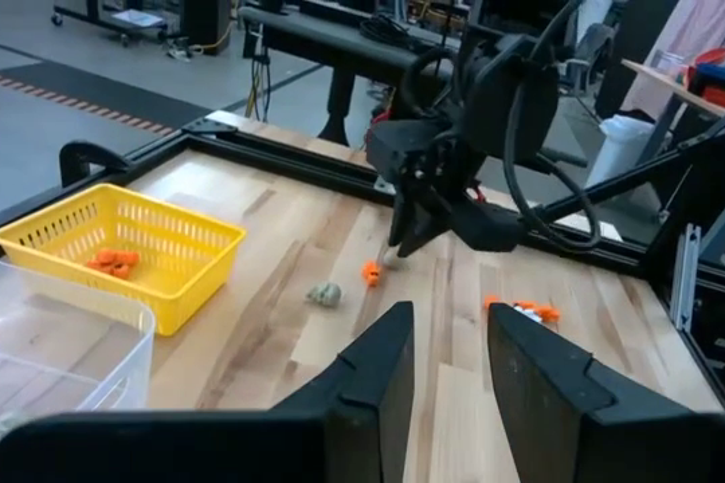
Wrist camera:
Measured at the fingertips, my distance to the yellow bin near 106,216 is 44 cm.
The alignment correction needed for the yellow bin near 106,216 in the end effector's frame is 31 cm left and 6 cm down.
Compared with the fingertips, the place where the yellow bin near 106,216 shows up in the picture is higher.
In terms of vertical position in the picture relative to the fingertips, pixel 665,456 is further down.
